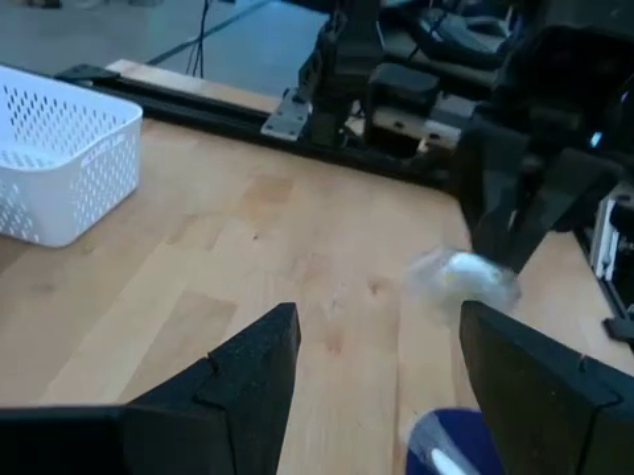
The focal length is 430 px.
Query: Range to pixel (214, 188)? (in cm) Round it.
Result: 50cm
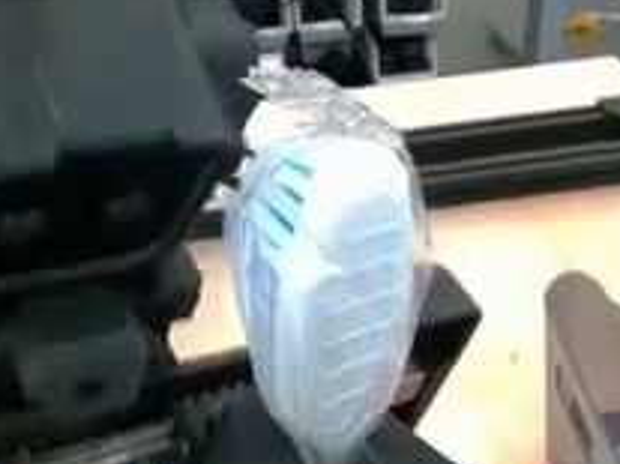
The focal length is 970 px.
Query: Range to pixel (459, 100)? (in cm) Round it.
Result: 73cm
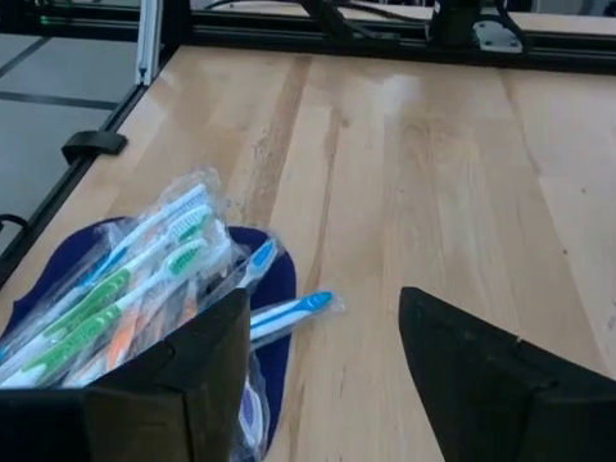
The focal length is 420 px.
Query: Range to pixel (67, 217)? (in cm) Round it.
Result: 34cm
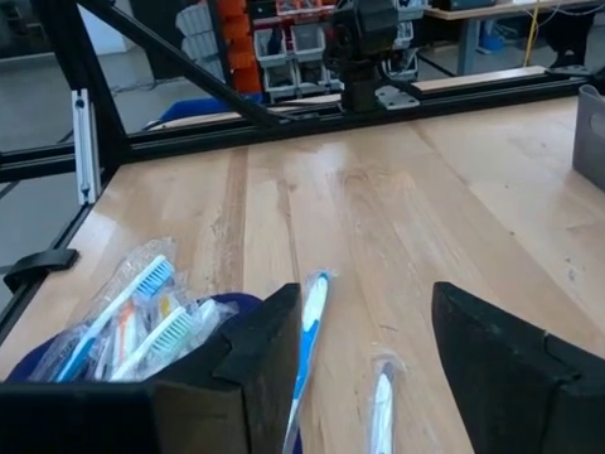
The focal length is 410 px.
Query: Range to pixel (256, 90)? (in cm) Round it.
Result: 235cm
